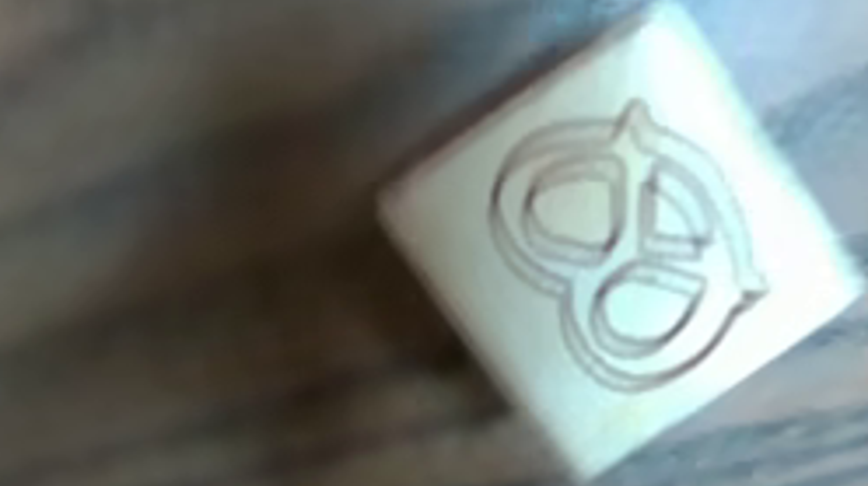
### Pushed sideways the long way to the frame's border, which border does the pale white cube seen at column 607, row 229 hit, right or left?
Left

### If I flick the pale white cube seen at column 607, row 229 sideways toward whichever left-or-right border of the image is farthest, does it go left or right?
Left

